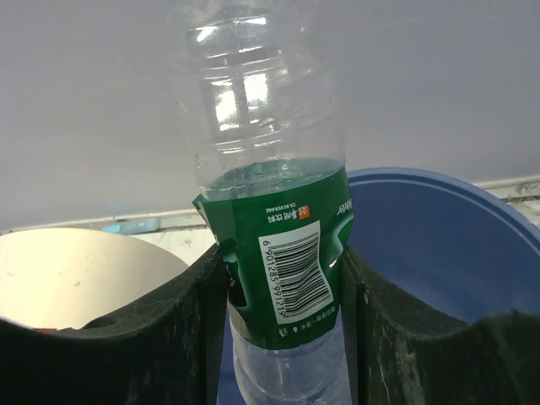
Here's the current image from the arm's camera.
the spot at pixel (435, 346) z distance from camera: 43 mm
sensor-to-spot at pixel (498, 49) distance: 307 mm
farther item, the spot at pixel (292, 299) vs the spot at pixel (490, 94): The spot at pixel (490, 94)
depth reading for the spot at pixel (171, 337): 77 mm
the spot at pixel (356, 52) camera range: 325 mm
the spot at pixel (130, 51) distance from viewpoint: 348 mm
